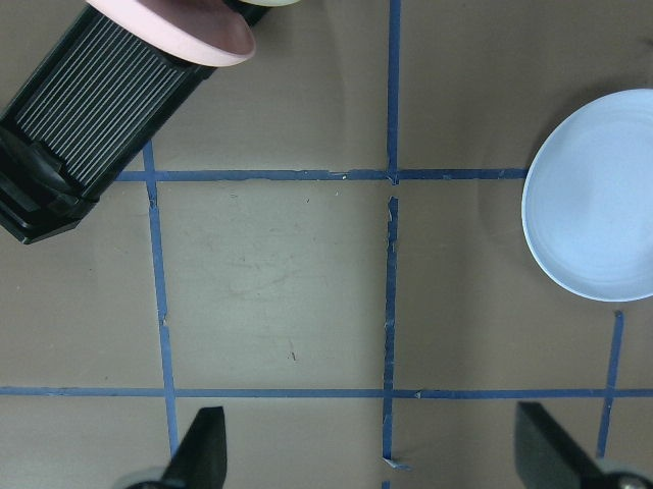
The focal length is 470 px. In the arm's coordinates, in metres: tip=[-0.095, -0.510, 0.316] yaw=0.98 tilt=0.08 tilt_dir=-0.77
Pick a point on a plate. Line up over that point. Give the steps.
Plate: at (588, 188)
Going straight down, the gripper lands at: (347, 242)
Offset right in the picture ≈ 0.235 m
Offset up in the picture ≈ 0.050 m
Picture right, in the arm's axes = (cos(yaw), sin(yaw)) = (cos(0.98), sin(0.98)) = (0.557, 0.830)
Picture up, in the arm's axes = (-sin(yaw), cos(yaw)) = (-0.830, 0.557)
Move = offset right × picture right + offset up × picture up = 0.235 × (0.557, 0.830) + 0.050 × (-0.830, 0.557) = (0.089, 0.223) m
Goal = tip + move = (-0.095, -0.510) + (0.089, 0.223) = (-0.006, -0.287) m
Distance to move = √(0.089² + 0.223²) = 0.240 m
Lined up before moving (within 0.02 m)? 0.240 ≥ 0.02, so no
